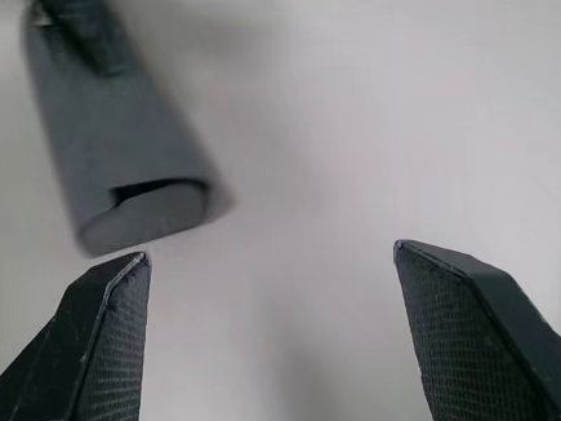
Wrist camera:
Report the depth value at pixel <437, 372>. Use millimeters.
86
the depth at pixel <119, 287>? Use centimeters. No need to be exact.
8
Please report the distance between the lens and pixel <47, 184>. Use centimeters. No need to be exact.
24
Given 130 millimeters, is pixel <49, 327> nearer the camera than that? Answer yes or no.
yes
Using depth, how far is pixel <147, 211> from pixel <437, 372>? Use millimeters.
155
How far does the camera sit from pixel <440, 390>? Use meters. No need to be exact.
0.08
